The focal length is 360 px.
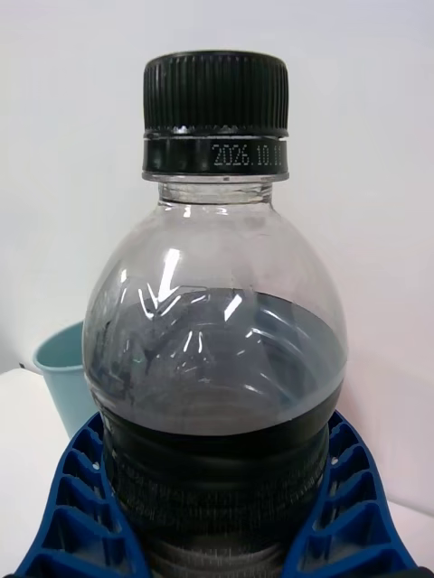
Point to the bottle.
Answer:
(215, 362)

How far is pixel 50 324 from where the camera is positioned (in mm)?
739

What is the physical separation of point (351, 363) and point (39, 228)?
554mm

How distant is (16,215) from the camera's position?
657mm

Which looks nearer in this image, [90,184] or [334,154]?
[334,154]

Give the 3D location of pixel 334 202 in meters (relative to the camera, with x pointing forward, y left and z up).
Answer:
(0.318, -0.108, 0.080)

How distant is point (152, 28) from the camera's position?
0.361 m

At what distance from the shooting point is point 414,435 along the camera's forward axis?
0.351m

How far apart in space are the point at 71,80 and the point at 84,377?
376 millimetres

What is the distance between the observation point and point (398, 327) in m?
0.323

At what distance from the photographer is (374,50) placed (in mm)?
264

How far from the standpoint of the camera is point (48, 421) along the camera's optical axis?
2.194 feet

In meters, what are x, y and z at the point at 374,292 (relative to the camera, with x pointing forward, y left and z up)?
(0.325, -0.148, 0.000)

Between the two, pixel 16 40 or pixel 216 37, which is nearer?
pixel 216 37

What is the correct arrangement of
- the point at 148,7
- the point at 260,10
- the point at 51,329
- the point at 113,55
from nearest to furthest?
the point at 260,10 < the point at 148,7 < the point at 113,55 < the point at 51,329

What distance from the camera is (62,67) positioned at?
454mm

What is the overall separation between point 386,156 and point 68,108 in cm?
41.0

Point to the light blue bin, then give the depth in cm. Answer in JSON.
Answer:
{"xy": [63, 380], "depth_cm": 36.4}

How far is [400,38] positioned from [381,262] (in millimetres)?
168
